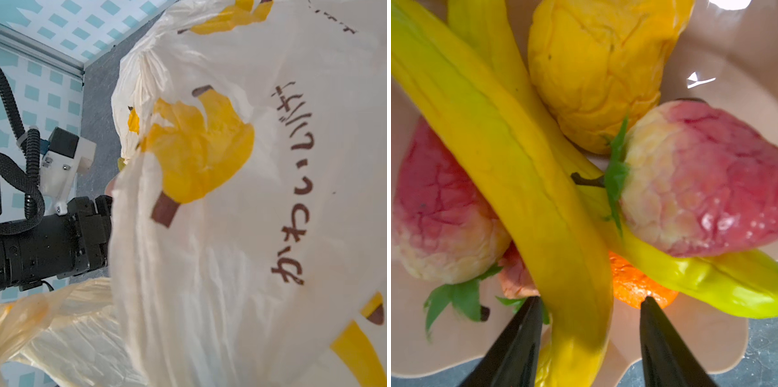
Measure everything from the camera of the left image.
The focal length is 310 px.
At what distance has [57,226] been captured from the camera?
28.7 cm

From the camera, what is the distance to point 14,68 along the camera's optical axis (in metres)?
0.737

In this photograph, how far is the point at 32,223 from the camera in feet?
0.884

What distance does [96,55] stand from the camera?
78.7 cm

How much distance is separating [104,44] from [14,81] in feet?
0.717

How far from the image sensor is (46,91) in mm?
785

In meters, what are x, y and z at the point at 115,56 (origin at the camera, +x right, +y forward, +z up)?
(-0.163, 0.670, 0.275)

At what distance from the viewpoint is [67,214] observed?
299mm

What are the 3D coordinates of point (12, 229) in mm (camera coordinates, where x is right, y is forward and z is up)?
(-143, 259, -27)

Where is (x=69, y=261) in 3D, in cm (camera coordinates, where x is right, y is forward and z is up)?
(-11.0, 28.8, -5.8)

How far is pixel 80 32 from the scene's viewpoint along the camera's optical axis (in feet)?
2.321

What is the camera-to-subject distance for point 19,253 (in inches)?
10.42

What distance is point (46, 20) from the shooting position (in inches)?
26.67

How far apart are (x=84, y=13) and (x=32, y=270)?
563 mm
